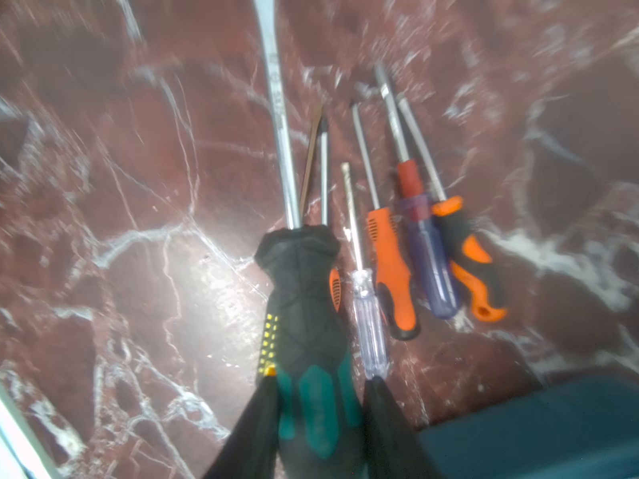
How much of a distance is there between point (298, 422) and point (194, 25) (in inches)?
9.26

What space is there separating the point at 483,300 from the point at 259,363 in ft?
0.511

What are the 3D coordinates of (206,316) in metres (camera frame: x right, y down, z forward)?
(-0.086, 0.055, 0.206)

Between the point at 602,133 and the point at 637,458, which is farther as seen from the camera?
the point at 602,133

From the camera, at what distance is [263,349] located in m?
0.184

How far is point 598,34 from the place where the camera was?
0.177 meters

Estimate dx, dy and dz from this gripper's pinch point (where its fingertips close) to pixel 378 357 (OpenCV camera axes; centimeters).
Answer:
(4.0, 2.7, 9.3)

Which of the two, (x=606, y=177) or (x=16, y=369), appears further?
(x=16, y=369)

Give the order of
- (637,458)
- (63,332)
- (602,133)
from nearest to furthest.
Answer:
1. (637,458)
2. (602,133)
3. (63,332)

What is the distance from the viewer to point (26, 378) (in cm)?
21.7

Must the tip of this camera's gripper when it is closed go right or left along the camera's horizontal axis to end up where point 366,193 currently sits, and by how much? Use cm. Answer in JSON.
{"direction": "right", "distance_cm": 3.2}

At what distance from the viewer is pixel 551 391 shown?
18.7 cm

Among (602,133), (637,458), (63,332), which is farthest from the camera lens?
(63,332)

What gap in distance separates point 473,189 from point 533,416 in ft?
0.463

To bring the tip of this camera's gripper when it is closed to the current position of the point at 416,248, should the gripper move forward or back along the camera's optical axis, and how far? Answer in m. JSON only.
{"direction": "forward", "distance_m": 0.084}

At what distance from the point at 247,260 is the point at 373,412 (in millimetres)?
145

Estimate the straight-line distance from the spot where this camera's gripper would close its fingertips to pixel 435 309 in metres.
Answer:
0.115

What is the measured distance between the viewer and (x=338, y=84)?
18.8 centimetres

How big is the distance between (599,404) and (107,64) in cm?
38.7

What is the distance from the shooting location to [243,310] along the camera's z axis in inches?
8.03

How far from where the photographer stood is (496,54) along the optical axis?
181 mm

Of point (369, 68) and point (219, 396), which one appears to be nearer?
point (369, 68)

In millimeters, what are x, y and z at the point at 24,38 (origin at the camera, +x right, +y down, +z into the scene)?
(-216, -137, 196)

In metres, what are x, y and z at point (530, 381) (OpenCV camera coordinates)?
(0.155, 0.097, 0.198)

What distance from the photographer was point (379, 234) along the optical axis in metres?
0.178

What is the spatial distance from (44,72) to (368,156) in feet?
0.801

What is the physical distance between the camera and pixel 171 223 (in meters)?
0.201
